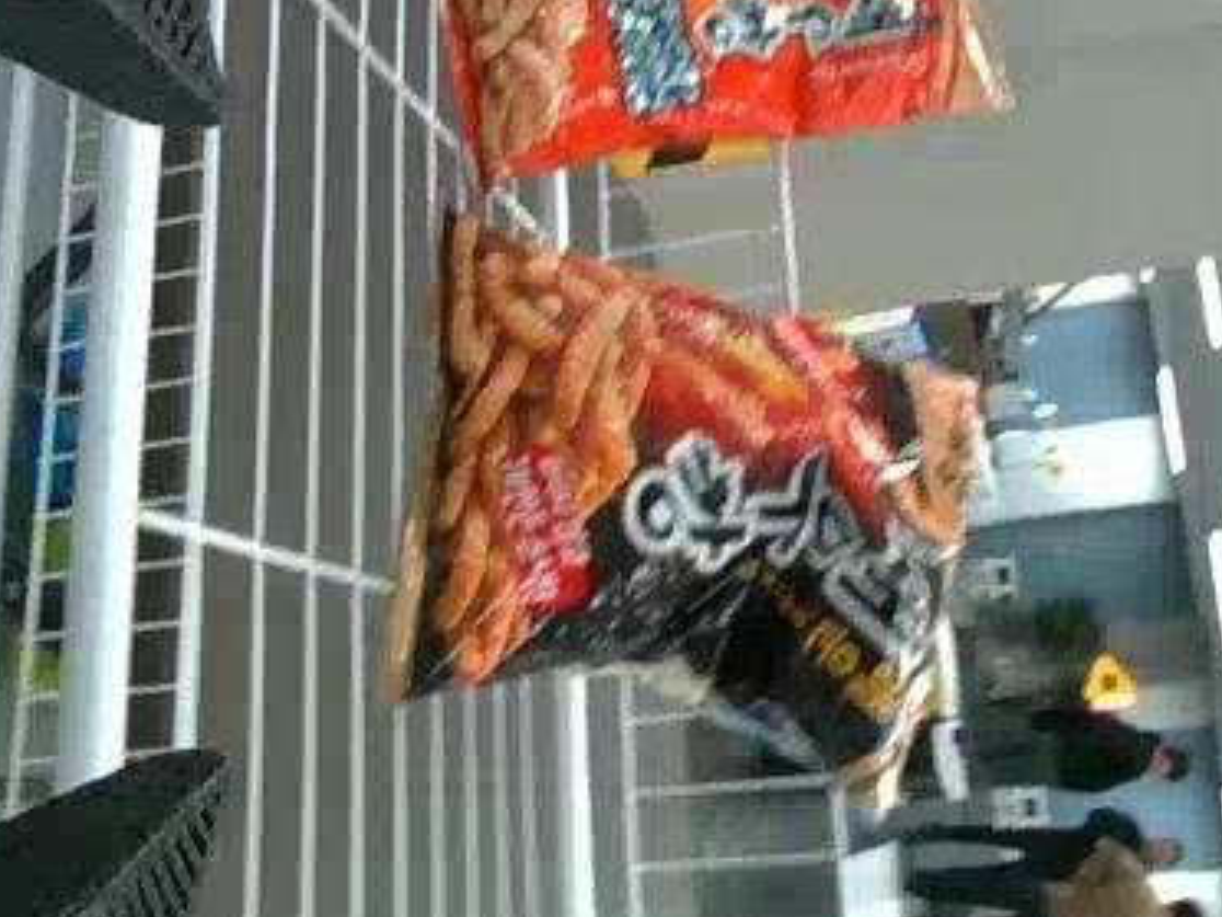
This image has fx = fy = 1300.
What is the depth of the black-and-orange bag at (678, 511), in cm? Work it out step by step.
Physical span ≈ 17.2 cm
Endpoints: (427, 454), (949, 574)
Apparent span = √((949 − 427)² + (574 − 454)²) = 536 px
Distance from the camera = focal length × physical span / apparent span = 1300 × 17.2 / 536 = 41.7 cm
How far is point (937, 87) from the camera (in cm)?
49.5
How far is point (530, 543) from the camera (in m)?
0.371
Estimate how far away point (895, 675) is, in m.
0.402
